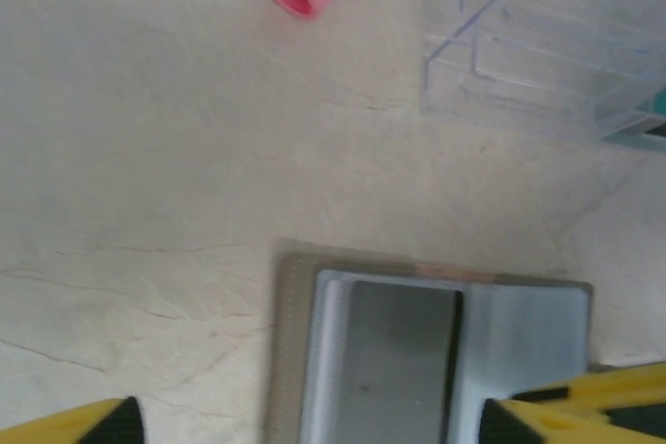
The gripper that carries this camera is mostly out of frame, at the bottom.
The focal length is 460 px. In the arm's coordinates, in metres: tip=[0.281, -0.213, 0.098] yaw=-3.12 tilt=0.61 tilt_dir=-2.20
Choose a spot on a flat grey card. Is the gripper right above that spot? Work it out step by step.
Flat grey card: pixel (394, 396)
Going straight down, the gripper lands at: (225, 352)
Offset right in the picture ≈ 0.064 m
Offset up in the picture ≈ -0.019 m
Picture right, in the arm's axes = (cos(yaw), sin(yaw)) = (cos(-3.12), sin(-3.12)) = (-1.000, -0.022)
Picture up, in the arm's axes = (-sin(yaw), cos(yaw)) = (0.022, -1.000)
Move = offset right * picture right + offset up * picture up = 0.064 * (-1.000, -0.022) + (-0.019) * (0.022, -1.000) = (-0.064, 0.018) m
Target = tip + move = (0.281, -0.213) + (-0.064, 0.018) = (0.217, -0.195) m
Length of the move = sqrt((-0.064)^2 + 0.018^2) = 0.066 m
Lined up (within 0.02 m)? 0.066 >= 0.02, so no
